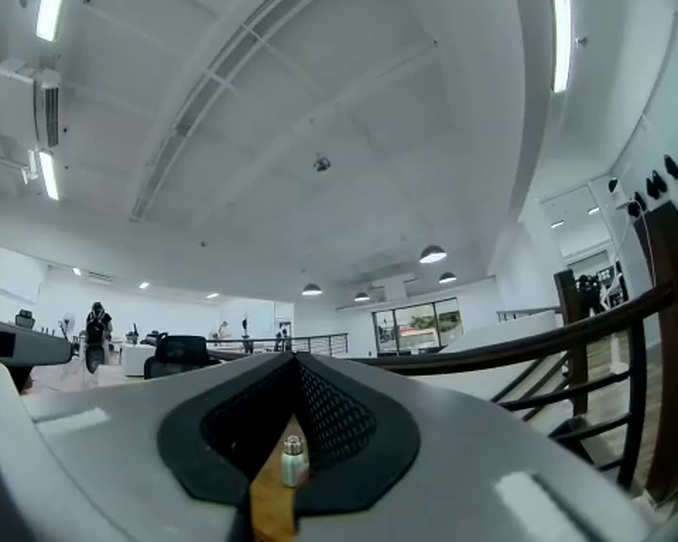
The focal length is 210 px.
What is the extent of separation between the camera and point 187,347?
3.468ft

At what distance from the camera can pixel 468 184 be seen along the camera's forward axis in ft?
11.40

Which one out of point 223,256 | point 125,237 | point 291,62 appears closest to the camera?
point 291,62

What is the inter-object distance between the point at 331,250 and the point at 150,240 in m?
3.95

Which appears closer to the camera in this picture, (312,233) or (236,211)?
(236,211)

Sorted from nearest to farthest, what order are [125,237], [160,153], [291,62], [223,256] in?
[291,62] < [160,153] < [125,237] < [223,256]

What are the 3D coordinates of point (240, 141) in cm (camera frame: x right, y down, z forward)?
(-123.4, -168.8, 227.0)

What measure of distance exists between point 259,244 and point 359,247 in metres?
2.35

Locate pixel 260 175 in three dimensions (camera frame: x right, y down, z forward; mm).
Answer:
(-1154, -1443, 2858)

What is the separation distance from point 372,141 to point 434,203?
1.93 m

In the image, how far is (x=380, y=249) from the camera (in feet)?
17.00

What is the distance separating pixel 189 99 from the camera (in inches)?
55.17

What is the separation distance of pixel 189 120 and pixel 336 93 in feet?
5.62

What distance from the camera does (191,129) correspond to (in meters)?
1.74

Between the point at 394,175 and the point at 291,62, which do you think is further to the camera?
the point at 394,175

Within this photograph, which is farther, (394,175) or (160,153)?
(394,175)

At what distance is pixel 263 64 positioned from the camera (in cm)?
145.2

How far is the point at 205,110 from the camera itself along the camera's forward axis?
1.60 m

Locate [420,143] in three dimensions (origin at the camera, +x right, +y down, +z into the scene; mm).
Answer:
(1225, -1782, 2722)

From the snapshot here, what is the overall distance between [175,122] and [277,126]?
48.26 inches

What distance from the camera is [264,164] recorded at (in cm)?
268.8

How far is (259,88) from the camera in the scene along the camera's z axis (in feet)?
5.54

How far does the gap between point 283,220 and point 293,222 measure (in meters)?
0.20
